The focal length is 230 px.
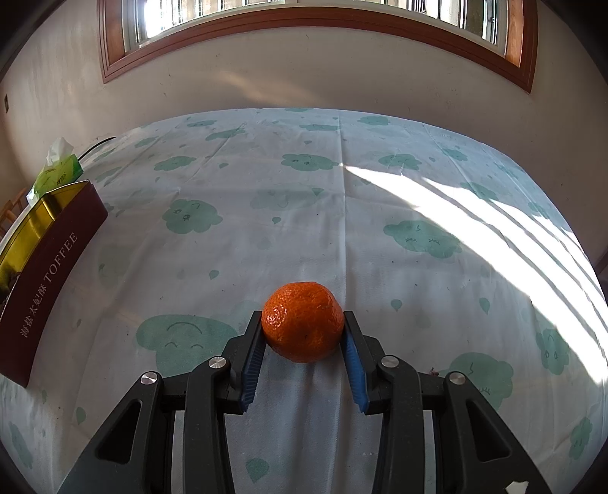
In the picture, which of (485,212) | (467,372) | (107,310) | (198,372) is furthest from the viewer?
(485,212)

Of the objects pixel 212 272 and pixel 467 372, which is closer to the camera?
pixel 467 372

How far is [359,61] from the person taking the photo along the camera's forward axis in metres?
0.446

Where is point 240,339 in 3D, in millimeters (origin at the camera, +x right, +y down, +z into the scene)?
(-27, 35, 94)

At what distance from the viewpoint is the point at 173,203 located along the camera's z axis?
20.5 centimetres

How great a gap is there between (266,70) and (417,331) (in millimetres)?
713

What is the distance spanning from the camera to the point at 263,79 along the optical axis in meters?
0.523

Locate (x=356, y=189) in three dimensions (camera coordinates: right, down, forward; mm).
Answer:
(52, -66, 215)

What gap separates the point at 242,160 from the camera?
0.258 metres

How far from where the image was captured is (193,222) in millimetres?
186

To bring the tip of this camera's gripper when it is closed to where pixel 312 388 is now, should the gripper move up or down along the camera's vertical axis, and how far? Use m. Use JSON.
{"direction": "down", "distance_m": 0.029}

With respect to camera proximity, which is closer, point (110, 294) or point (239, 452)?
point (239, 452)

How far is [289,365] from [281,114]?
42.9 centimetres

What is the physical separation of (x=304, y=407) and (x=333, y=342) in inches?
1.51

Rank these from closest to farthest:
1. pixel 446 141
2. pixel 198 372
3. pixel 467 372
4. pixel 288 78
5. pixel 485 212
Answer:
pixel 198 372 → pixel 467 372 → pixel 485 212 → pixel 446 141 → pixel 288 78

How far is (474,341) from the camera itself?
116 millimetres

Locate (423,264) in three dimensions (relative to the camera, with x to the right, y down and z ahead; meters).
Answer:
(0.090, 0.004, 0.157)

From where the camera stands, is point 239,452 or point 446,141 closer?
point 239,452

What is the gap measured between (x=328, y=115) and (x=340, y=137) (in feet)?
0.402

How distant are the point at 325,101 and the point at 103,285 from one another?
2.180 feet

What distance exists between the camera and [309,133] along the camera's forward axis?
0.315 m

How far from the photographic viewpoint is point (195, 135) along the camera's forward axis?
33.7 centimetres

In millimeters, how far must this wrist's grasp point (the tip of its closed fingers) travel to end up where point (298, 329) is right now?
35

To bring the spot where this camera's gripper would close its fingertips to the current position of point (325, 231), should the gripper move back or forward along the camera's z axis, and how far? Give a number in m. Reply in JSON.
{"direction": "forward", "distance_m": 0.048}

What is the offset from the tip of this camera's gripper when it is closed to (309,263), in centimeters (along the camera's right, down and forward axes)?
(0.4, -3.3, 2.9)

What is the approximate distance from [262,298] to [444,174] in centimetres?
27.4

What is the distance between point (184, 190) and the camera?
0.219 m
